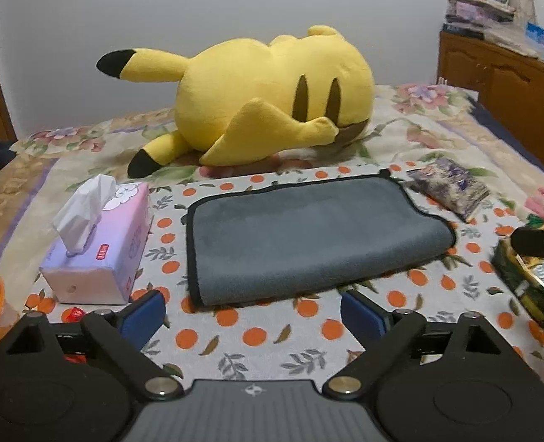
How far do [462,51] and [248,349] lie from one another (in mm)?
1896

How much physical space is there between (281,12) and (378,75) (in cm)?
67.2

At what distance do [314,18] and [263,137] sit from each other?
4.270 feet

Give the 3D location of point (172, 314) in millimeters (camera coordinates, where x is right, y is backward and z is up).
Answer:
(-97, -284, -92)

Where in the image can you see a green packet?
(532,284)

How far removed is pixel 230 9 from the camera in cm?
126.7

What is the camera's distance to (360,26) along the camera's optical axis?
1.417 m

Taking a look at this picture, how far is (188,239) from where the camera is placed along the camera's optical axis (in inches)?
14.03

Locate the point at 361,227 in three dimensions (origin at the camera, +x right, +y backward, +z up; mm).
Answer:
(107, -364, -8)

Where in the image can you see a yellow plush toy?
[264,99]

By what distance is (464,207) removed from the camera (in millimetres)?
393

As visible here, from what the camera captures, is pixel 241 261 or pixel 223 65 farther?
pixel 223 65

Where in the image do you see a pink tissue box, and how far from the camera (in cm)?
(101, 250), 27.2 cm

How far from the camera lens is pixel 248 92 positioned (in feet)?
1.607

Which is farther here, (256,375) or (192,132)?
(192,132)

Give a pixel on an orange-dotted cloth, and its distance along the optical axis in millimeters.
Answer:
[252,342], 259 millimeters

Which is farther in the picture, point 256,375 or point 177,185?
point 177,185

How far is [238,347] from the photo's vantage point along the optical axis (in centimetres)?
25.6

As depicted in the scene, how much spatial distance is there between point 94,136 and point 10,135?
3.859 feet

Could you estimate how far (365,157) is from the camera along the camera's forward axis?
0.585 metres

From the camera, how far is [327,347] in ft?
0.832

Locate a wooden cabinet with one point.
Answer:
(523, 87)
